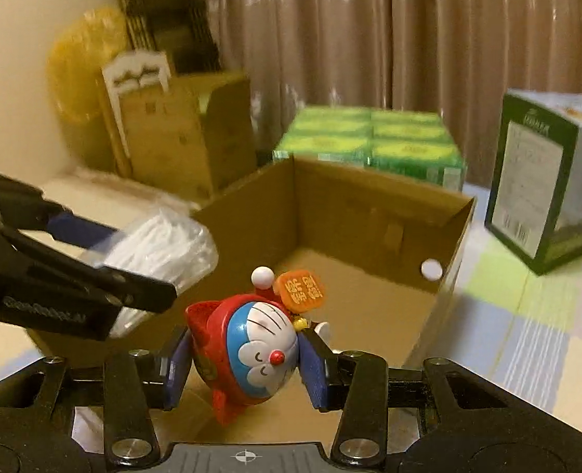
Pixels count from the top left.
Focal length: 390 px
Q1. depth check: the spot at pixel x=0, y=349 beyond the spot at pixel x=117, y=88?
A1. No

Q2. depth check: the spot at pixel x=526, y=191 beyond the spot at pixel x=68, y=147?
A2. No

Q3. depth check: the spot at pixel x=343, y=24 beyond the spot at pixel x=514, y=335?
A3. Yes

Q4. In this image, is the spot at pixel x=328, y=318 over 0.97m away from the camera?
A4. No

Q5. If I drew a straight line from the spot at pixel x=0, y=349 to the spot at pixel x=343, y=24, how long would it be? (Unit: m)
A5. 1.538

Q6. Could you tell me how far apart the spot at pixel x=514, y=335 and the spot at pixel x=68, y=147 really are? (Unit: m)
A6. 1.705

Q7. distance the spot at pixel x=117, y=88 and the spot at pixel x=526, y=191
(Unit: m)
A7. 1.334

